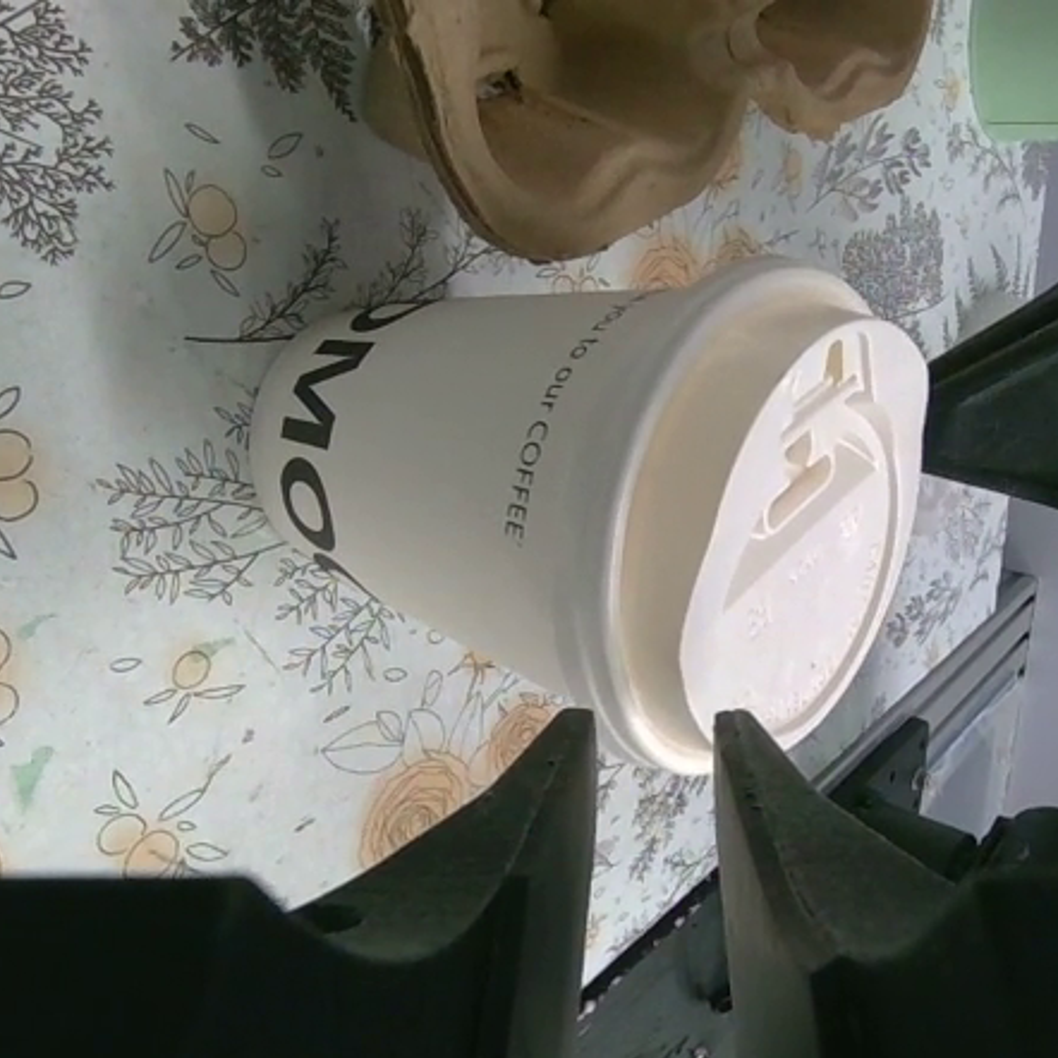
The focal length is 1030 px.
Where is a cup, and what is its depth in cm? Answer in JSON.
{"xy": [602, 472], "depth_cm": 14.9}
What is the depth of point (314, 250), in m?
0.221
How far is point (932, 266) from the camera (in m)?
0.487
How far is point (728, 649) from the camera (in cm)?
16.3
